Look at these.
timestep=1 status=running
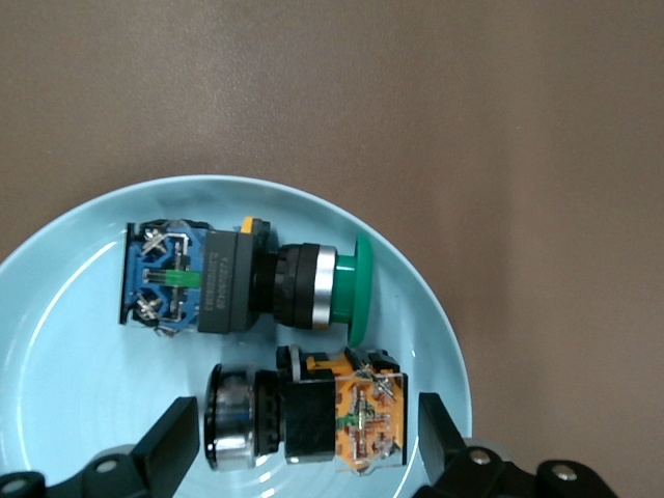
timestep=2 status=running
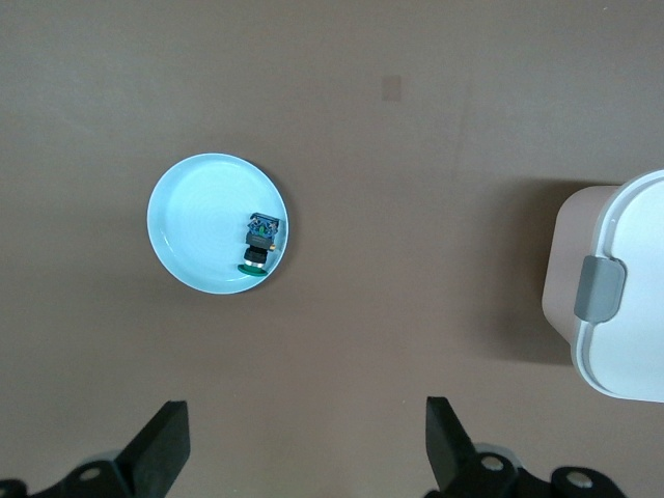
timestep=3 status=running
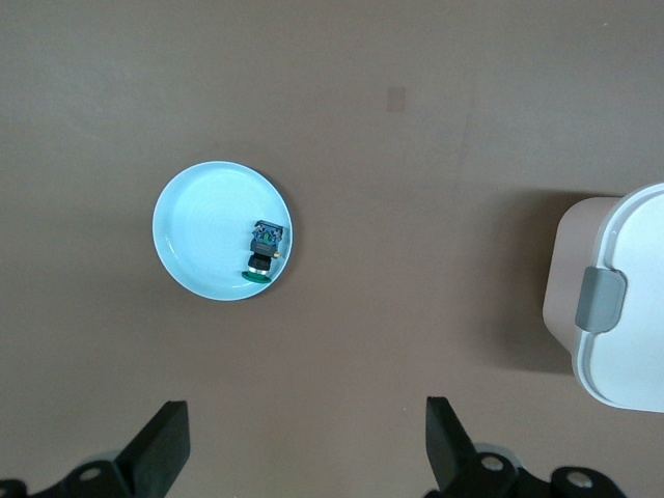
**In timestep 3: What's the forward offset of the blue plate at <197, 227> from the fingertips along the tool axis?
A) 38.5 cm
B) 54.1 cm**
A

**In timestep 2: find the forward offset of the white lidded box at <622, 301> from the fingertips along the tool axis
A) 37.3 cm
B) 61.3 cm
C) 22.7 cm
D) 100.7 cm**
C

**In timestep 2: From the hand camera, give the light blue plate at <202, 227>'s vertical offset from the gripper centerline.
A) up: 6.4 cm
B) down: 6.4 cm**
A

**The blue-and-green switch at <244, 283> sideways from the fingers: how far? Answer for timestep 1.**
left: 1.8 cm

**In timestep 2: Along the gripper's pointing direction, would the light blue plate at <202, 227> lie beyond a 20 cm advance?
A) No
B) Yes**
B

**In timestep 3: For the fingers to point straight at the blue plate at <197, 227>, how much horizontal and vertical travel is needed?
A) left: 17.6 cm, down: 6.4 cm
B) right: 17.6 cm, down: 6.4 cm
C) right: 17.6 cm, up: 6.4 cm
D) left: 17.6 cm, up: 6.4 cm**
D

